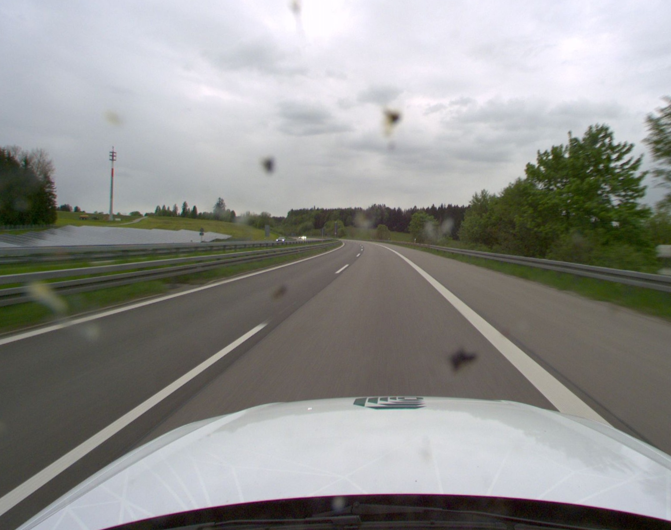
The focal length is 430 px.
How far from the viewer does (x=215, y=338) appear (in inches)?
275

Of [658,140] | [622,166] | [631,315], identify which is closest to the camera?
[631,315]

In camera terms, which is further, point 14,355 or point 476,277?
point 476,277

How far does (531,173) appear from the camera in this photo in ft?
104

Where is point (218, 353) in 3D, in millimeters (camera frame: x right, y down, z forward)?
(-1548, 1165, 6097)

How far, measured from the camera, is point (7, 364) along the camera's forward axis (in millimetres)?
6019

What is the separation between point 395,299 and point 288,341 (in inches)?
186

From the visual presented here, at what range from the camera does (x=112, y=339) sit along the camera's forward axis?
7334 mm

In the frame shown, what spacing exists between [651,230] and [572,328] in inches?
1020

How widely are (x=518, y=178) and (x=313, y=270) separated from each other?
27.5m

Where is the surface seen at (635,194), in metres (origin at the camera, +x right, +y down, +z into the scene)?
(20.01, -4.60, 26.14)

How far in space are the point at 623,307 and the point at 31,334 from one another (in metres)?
11.3

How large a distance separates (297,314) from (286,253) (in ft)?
75.4

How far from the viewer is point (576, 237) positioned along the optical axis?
80.8ft

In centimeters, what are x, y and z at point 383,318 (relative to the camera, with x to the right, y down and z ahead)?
(94, 99, 807)

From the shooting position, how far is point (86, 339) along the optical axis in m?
7.43

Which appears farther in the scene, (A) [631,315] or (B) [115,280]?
(B) [115,280]

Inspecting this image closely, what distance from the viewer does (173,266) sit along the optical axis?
15.4 meters

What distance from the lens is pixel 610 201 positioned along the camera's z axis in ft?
87.9

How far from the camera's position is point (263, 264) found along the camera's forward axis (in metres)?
23.8

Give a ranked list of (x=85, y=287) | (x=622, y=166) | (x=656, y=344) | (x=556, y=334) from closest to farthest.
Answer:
1. (x=656, y=344)
2. (x=556, y=334)
3. (x=85, y=287)
4. (x=622, y=166)

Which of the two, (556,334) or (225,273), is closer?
(556,334)

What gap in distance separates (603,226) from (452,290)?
21326 millimetres
